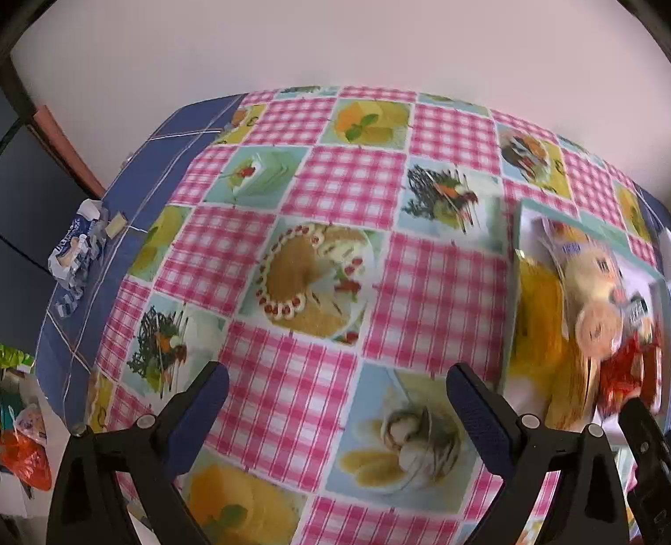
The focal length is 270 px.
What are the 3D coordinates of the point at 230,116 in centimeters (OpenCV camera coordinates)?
(-19.8, -30.0, 42.4)

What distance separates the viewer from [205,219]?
0.302m

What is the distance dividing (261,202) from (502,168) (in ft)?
1.002

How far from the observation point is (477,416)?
77mm

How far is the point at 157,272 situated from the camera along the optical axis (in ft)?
0.908

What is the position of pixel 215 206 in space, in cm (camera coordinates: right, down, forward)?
(-15.0, -8.4, 30.9)

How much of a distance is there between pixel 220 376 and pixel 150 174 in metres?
0.467

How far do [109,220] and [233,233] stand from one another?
1.001ft

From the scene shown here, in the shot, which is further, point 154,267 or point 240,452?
point 154,267

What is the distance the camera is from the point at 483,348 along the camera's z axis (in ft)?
0.651

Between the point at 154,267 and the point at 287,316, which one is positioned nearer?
the point at 287,316

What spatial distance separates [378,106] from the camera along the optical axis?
0.353 meters

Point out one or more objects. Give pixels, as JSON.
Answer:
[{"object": "crumpled blue-and-white wrapper", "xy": [75, 255]}, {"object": "jelly cup", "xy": [599, 328]}]

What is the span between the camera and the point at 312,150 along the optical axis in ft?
1.095

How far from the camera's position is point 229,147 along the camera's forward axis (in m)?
0.368

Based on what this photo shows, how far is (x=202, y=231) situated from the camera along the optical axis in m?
0.294

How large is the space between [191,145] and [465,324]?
50.0 cm

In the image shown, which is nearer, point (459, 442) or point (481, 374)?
point (459, 442)
